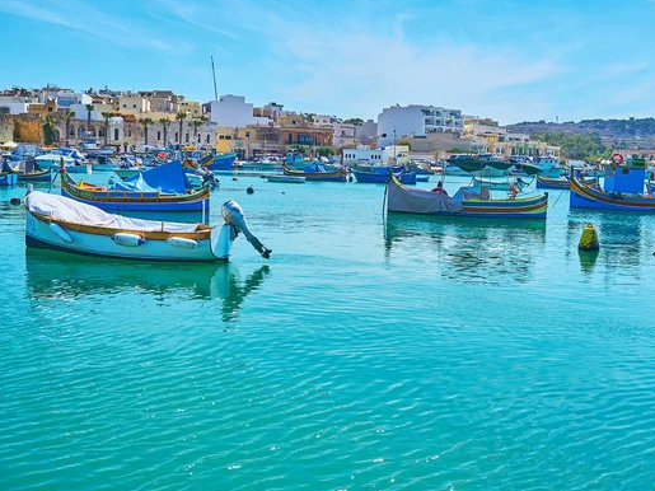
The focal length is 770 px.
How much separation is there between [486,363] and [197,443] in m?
5.55

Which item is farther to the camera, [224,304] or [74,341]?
[224,304]

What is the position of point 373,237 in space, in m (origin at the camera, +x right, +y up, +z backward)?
(1.83, 0.33, -30.85)

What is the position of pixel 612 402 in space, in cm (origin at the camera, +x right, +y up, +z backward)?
(407, -225, -1096)

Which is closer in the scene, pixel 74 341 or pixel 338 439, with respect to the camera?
pixel 338 439

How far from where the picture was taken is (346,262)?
2362cm

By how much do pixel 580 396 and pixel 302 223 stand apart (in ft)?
83.2

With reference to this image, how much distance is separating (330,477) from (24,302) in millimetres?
10448

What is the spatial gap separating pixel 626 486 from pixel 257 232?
78.9ft

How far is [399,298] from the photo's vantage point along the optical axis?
59.3ft

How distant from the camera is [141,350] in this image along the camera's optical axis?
1289cm

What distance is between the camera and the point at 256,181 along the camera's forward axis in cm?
7569

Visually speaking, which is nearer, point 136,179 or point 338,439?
point 338,439

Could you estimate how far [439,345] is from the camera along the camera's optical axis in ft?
45.4

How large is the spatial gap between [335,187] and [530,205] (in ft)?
107

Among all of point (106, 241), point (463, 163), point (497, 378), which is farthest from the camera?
point (463, 163)

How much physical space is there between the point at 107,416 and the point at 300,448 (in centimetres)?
260

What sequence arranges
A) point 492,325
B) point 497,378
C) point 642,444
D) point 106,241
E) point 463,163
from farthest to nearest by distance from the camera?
point 463,163 → point 106,241 → point 492,325 → point 497,378 → point 642,444

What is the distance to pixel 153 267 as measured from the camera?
69.4ft

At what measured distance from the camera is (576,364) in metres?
12.8

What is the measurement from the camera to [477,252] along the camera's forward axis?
89.7 feet

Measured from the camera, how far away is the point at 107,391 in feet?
35.3

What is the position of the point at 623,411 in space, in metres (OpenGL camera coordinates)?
(4.11, -2.30, -10.64)
